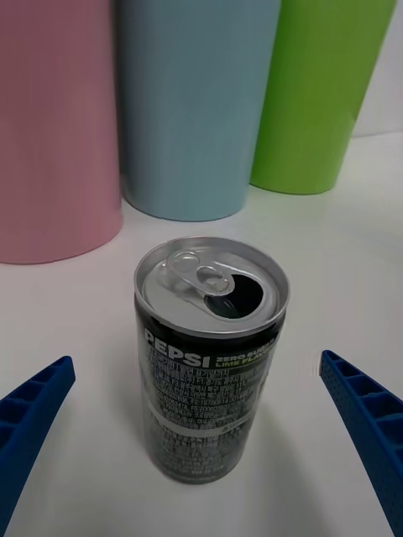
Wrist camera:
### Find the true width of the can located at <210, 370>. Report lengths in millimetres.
That'd be about 48mm.

